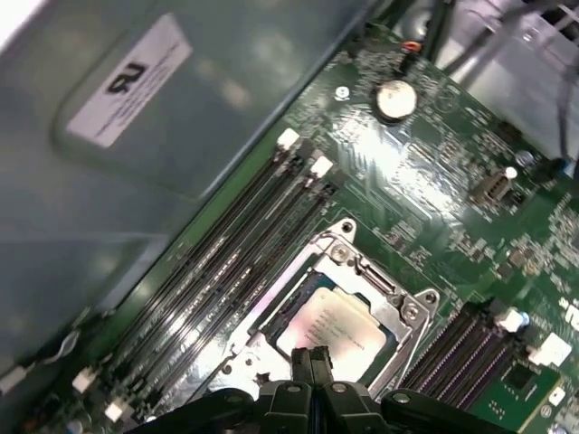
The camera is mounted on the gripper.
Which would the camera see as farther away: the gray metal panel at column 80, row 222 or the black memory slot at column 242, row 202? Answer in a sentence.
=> Measured from the camera, the farther of the gray metal panel at column 80, row 222 and the black memory slot at column 242, row 202 is the black memory slot.
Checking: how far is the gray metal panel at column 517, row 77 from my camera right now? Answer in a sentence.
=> From the viewpoint of this photo, the gray metal panel at column 517, row 77 is 20.5 centimetres away.
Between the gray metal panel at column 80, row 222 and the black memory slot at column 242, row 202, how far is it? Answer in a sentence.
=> The straight-line distance between the black memory slot at column 242, row 202 and the gray metal panel at column 80, row 222 is 9.2 centimetres.
